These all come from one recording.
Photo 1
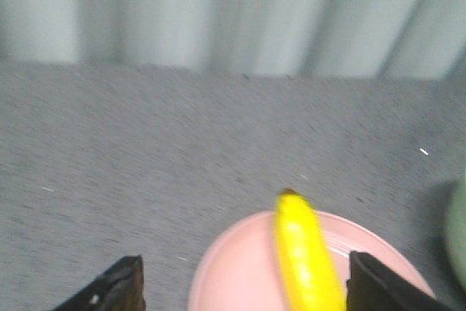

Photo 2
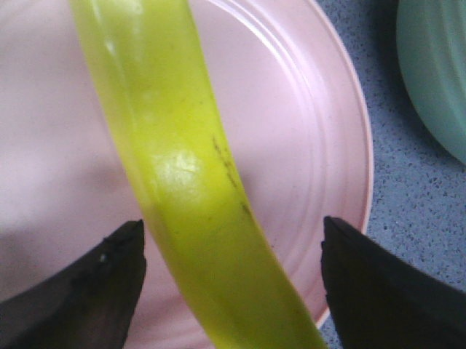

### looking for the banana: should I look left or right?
Left

